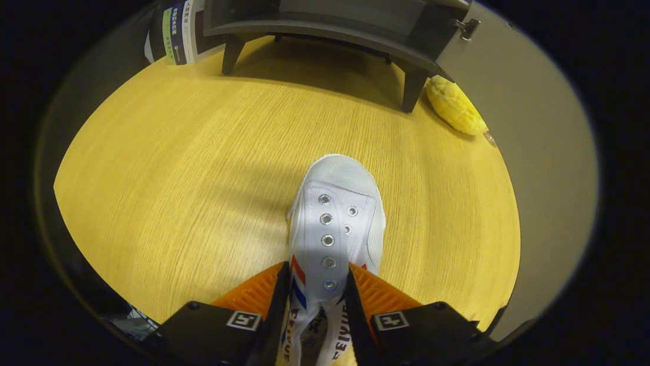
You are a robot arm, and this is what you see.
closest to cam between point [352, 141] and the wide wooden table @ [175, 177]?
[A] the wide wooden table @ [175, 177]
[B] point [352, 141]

[A]

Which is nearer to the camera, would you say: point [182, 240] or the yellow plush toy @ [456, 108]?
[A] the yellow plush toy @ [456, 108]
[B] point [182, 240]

[B]

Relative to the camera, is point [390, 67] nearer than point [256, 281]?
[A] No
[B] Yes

[A]

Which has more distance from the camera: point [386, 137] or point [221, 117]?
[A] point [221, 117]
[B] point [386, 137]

[B]

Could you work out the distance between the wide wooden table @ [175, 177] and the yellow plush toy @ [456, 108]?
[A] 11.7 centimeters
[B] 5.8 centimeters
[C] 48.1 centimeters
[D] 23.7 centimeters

[C]

